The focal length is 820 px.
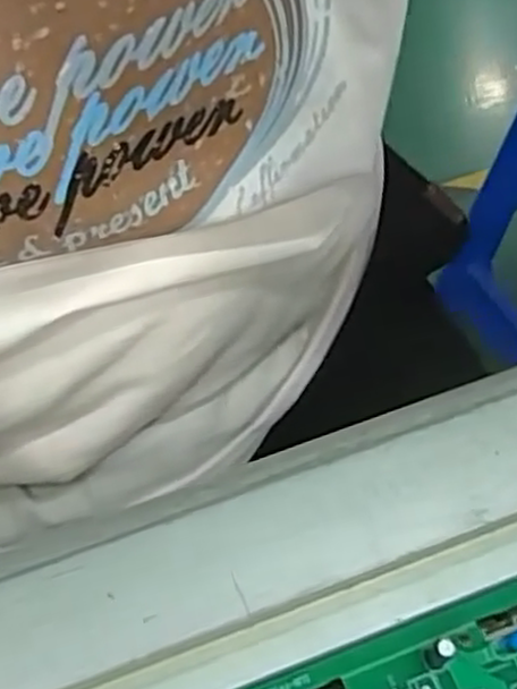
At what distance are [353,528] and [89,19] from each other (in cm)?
12.5

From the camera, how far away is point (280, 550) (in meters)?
0.182

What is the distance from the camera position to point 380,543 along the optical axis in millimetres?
183

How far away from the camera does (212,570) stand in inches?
7.10

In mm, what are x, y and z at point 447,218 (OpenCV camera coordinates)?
(97, -64, 433)

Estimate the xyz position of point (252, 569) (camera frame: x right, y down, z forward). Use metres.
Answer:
(-0.002, 0.051, 0.180)

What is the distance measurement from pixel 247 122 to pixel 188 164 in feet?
0.065

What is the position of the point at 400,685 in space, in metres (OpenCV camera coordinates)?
(0.031, 0.075, 0.177)

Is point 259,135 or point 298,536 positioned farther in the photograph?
point 259,135

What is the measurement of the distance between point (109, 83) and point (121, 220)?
0.042m

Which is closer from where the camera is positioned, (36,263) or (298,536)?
(298,536)

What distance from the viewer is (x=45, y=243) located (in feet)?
0.717

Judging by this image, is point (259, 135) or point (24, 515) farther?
point (24, 515)

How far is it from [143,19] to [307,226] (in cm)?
9.9

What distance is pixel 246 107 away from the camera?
0.734 ft

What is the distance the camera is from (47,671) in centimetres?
16.8

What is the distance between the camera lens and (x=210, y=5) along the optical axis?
196mm

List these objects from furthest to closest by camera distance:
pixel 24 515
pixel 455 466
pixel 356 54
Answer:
pixel 24 515, pixel 356 54, pixel 455 466

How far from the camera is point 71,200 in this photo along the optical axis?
20.9 centimetres

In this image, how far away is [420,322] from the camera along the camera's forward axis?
0.664 metres

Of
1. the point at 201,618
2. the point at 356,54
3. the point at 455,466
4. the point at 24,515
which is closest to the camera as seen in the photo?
the point at 201,618

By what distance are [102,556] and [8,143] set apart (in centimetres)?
9.8
